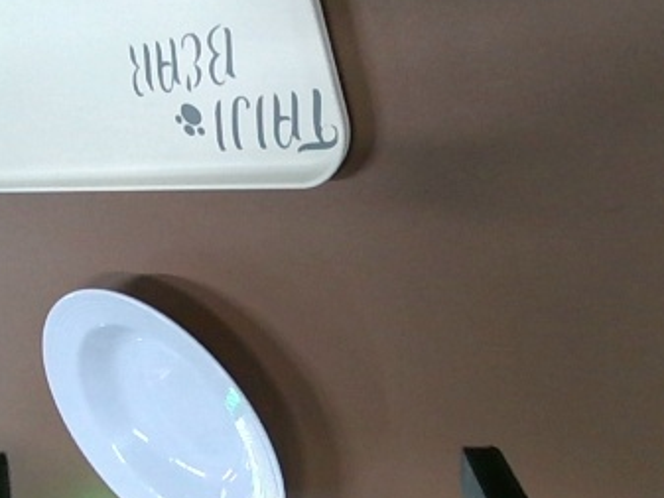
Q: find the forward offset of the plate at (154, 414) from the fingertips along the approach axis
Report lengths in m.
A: 0.384
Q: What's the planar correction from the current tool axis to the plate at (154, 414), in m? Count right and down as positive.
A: -0.085, 0.157
